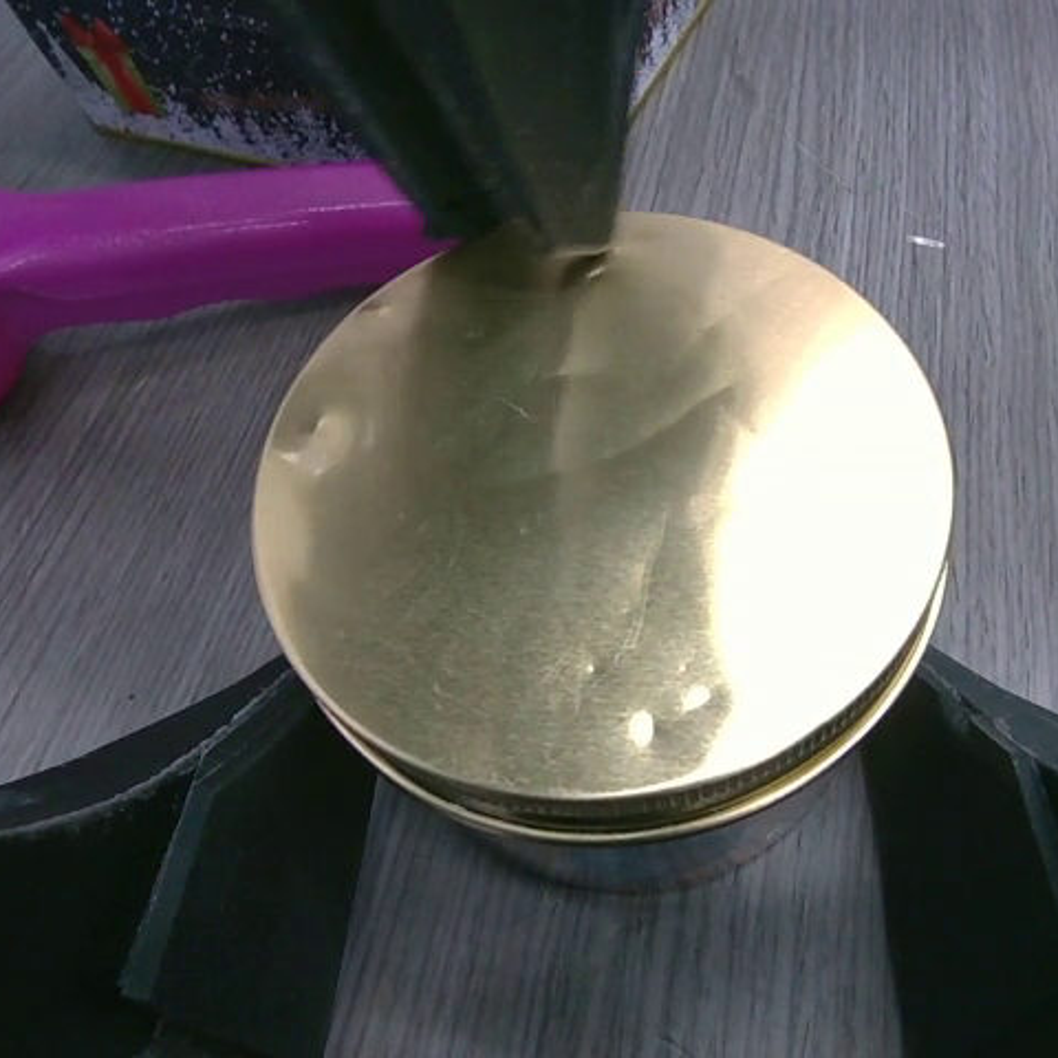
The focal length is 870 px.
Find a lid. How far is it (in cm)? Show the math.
Position in the image: (602, 527)
Edge pixels: (257, 560), (951, 475)
Size in pixels = sqrt((951 - 257)**2 + (560 - 475)**2) = 699 px
True size ~ 7.5 cm
Depth = focal length * true size / size in pixels = 870 * 7.5 / 699 = 9.3 cm
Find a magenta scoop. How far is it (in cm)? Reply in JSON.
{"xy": [34, 265], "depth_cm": 17.4}
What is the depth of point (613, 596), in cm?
8.7
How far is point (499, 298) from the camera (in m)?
0.107
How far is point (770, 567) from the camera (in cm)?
8.7
